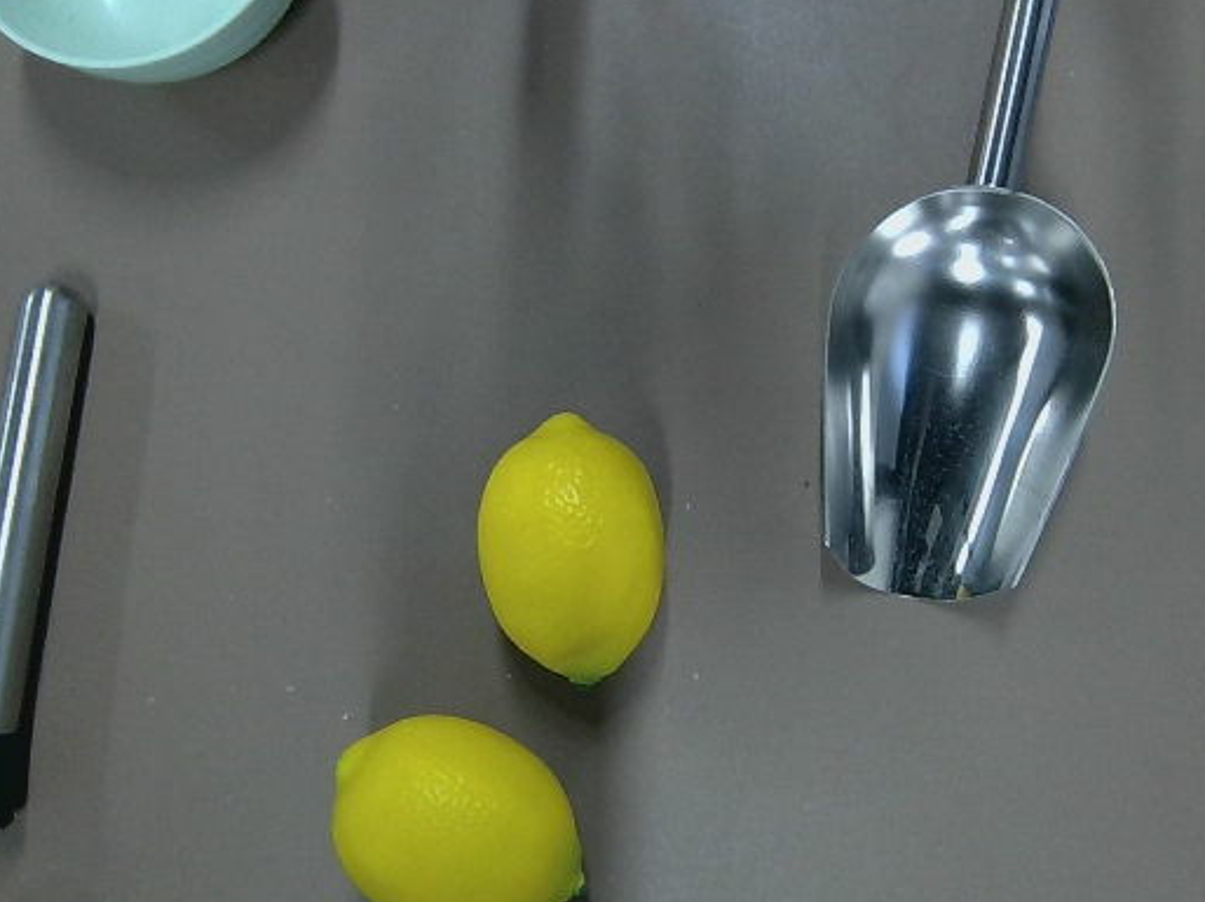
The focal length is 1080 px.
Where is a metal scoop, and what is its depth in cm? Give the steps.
Location: (969, 420)
Opposite edges: (874, 229), (1114, 301)
Span in the image = √((1114 − 874)² + (301 − 229)²) = 251 px
Actual span ≈ 8.5 cm
Distance = focal length × actual span / span in the image = 1080 × 8.5 / 251 = 36.6 cm
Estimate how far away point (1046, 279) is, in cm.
37.3
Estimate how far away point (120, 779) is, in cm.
41.7
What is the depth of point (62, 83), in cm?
45.2
